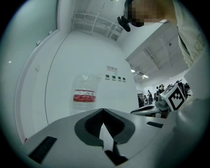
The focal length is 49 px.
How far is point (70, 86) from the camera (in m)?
0.599
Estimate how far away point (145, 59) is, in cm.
294.6
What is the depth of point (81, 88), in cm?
41.3
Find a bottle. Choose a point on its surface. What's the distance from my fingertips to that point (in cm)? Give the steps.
Where the fingertips would meet: at (108, 106), depth ≈ 11.0 cm
Bottle: at (84, 95), depth ≈ 40.3 cm
Forward = object depth − fingertip depth = 40.3 − 11.0 = 29.3 cm
Right of the fingertips ≈ -18.6 cm
Down from the fingertips ≈ 4.8 cm
Distance = √(forward² + right² + down²) = √(29.3² + (-18.6)² + 4.8²) = 35.0 cm
